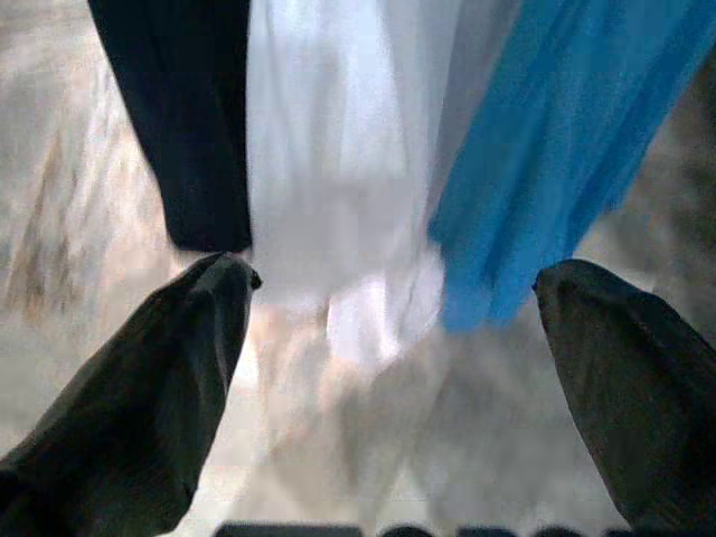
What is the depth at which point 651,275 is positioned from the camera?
0.83 metres

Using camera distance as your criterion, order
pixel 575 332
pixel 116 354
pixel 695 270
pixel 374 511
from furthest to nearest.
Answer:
pixel 695 270
pixel 374 511
pixel 575 332
pixel 116 354

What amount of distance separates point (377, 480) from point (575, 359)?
0.64 m

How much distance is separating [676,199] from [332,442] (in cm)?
80.5

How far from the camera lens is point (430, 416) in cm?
69.2

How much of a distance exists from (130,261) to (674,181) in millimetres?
1090

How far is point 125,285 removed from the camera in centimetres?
84.6

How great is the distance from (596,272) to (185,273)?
7.9cm

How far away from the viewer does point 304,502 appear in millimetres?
645

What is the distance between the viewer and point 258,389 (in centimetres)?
72.8

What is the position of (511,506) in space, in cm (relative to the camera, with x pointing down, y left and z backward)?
(34.0, -21.5, -62.9)

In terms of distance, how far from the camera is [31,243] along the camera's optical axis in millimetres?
910

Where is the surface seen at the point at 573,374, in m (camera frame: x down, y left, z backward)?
(0.022, -0.042, -0.089)

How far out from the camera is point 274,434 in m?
0.69

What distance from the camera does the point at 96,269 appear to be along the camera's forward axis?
868 mm

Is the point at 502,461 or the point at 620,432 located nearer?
the point at 620,432

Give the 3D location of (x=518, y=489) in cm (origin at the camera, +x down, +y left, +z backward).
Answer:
(32.1, -22.8, -63.8)

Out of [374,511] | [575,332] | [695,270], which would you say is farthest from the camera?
[695,270]

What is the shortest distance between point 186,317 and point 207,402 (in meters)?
0.02

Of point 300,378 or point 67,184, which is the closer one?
point 300,378

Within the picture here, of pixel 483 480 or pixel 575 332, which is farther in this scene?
pixel 483 480

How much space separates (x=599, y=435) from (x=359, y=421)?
652 mm

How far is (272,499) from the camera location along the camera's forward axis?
0.65 m
